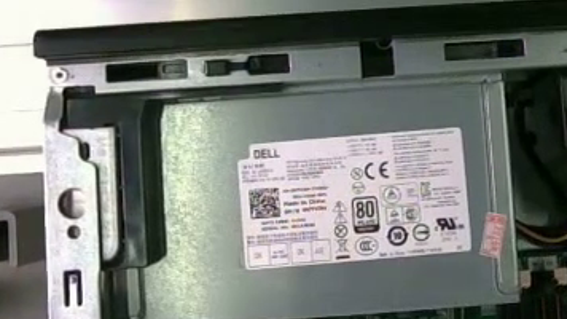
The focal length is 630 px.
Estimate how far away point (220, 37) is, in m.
0.207
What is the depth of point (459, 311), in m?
0.350
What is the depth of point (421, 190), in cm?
21.6
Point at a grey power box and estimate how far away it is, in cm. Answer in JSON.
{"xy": [324, 200], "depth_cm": 21.6}
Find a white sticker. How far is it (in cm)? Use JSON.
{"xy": [355, 198], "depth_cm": 21.6}
